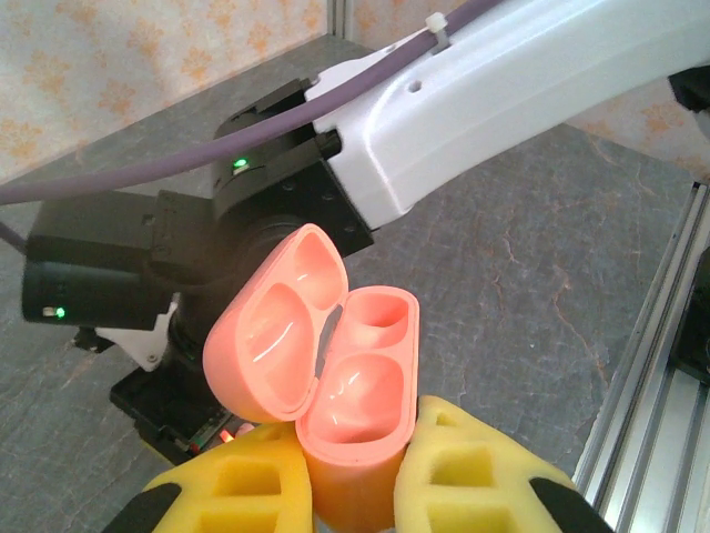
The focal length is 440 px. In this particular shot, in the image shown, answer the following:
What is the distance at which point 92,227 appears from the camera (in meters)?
0.192

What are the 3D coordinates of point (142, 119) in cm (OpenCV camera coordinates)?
(-31.4, -22.5, 65.8)

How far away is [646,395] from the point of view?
40.3 centimetres

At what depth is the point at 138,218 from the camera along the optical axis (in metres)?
0.206

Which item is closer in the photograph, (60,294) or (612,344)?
(60,294)

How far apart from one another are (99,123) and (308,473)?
2.288 feet

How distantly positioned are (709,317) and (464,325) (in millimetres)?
258

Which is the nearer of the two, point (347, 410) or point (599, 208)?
point (347, 410)

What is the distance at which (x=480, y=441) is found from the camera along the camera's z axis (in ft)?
0.234

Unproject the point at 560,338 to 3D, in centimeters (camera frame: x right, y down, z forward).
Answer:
(21.3, 7.1, 43.8)

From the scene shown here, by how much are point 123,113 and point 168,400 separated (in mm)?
535

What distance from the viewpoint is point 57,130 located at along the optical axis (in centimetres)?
58.3

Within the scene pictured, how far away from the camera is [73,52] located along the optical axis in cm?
55.6

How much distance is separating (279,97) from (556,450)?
13.88 inches

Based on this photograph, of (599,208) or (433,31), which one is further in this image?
(599,208)

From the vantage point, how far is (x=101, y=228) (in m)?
0.193

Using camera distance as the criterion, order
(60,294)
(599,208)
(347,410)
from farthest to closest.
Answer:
(599,208), (60,294), (347,410)

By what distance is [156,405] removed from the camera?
26.8cm

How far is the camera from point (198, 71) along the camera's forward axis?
0.713 metres

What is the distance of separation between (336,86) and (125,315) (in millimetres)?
148

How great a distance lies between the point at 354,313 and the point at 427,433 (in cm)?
4.1

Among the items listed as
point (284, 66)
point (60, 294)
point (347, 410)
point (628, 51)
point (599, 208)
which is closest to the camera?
point (347, 410)

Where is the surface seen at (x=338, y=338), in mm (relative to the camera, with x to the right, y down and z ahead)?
(-2, 16, 99)
